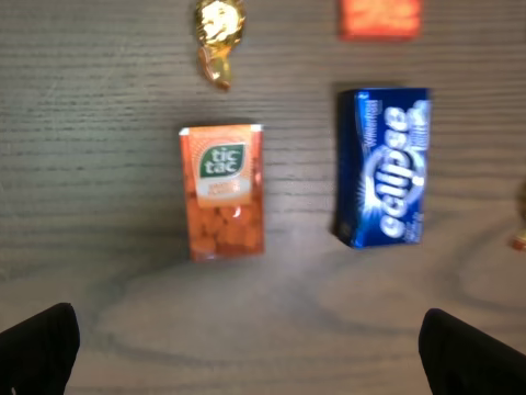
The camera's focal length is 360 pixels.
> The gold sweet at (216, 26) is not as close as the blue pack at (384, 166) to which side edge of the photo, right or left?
right
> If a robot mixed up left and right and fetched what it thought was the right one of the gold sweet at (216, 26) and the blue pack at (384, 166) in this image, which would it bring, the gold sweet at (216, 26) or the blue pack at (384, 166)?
the gold sweet
